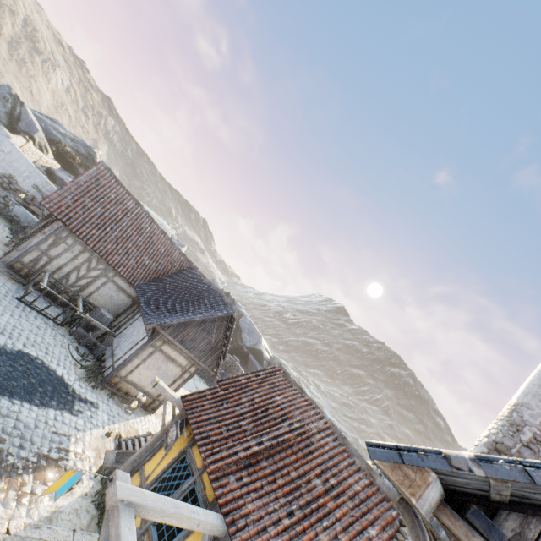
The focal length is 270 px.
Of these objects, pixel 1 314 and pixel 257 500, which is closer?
pixel 257 500

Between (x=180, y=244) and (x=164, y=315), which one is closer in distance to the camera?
(x=164, y=315)

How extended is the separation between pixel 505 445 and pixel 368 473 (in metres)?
3.12

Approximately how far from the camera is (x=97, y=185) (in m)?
13.8

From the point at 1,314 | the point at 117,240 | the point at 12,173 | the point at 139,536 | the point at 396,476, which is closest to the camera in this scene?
the point at 396,476

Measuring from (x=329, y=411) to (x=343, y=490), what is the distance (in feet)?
199

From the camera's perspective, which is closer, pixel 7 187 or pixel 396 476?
pixel 396 476

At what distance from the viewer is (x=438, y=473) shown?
1.96 m

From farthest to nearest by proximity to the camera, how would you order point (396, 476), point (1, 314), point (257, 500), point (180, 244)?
point (180, 244) → point (1, 314) → point (257, 500) → point (396, 476)

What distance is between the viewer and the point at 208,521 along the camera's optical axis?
500 centimetres

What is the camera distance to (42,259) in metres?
12.0

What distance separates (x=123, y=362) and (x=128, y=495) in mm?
8404

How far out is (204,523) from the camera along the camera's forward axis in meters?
4.94

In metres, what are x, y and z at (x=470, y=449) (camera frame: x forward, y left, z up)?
(6.29, -4.65, -4.16)

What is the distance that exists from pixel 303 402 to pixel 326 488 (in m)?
2.54

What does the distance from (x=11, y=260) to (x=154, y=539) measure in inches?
467

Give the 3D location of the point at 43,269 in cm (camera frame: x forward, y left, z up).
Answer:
(1217, 1021, 6)

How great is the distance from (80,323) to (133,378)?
3.34m

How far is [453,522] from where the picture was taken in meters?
2.08

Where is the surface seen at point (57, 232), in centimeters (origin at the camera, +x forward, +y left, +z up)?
(1198, 941, 170)

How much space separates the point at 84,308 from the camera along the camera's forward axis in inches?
532

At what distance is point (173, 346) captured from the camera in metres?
12.1

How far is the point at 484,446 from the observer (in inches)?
238
